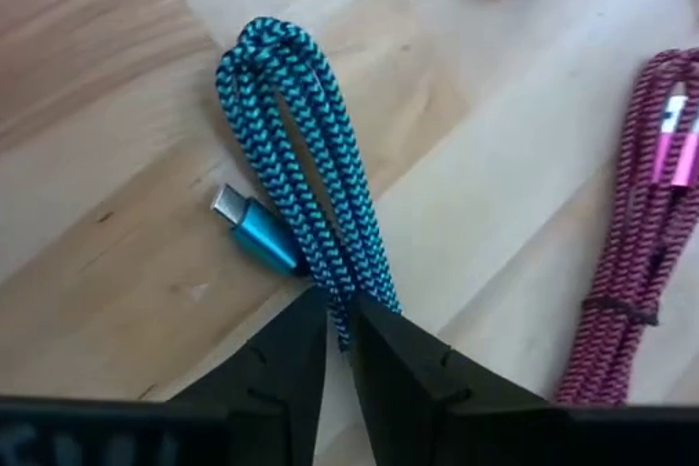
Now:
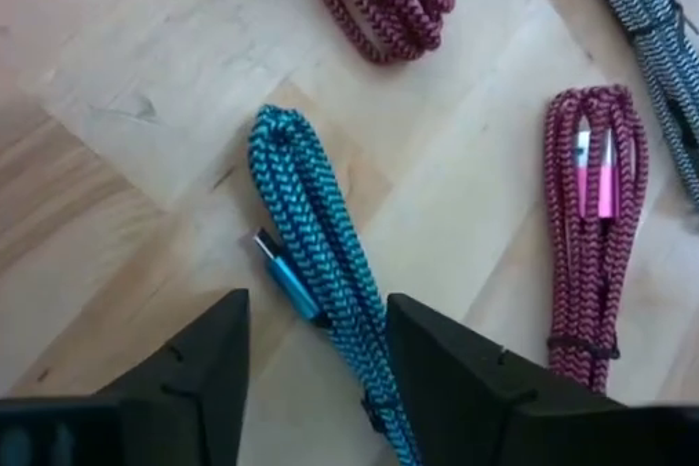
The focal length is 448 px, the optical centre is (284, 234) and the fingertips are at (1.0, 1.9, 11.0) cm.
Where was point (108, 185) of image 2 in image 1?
[193, 43]
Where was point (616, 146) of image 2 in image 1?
out of view
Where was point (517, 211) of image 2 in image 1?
[587, 165]
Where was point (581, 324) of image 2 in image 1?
[625, 288]
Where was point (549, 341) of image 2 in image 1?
[585, 301]
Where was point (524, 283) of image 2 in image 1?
[575, 240]
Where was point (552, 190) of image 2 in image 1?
[627, 152]
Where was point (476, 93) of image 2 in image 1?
[575, 34]
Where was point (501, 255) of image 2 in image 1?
[557, 209]
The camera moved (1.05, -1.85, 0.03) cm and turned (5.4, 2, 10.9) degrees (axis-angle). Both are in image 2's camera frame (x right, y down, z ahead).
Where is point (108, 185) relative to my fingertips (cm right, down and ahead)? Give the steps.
Match in image 1: (193, 43)
Lens distortion: small
With the camera's turn undone = (193, 43) rotated by (-5.4, -2, -10.9) degrees = (150, 111)
Shift in y = 111 - 185 = -74 px
Pixels from centre = 111 - 234 = -123 px
Depth = (focal length * move down - pixels from centre * move ahead) / shift = (448 * (-1.85) - (-123) * 0.03) / (-74) = (-828.8 - (-3.69)) / (-74) = -825.11 / (-74) = 11.2 cm
Right of the camera = (x - centre x) * depth / focal length = (108 - 284) * 11.2 / 448 = -4.4 cm
Down from the camera = (y - centre y) * depth / focal length = (185 - 234) * 11.2 / 448 = -1.2 cm
Offset = (right, down, depth) - fingertips = (-4.4, -1.2, 11.2) - (1.0, 1.9, 11.0) = (-5.4, -3.1, 0.2) cm
Between the fingers? no
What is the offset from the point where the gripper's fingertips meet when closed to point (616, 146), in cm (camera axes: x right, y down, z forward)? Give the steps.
Match in image 1: out of view, so can't triangulate
Depth ≈ 14.7 cm
Right of the camera ≈ 11.1 cm
Down from the camera ≈ -2.9 cm
Offset = (right, down, depth) - fingertips = (11.1, -2.9, 14.7) - (1.0, 1.9, 11.0) = (10.1, -4.8, 3.7) cm
Between the fingers? no
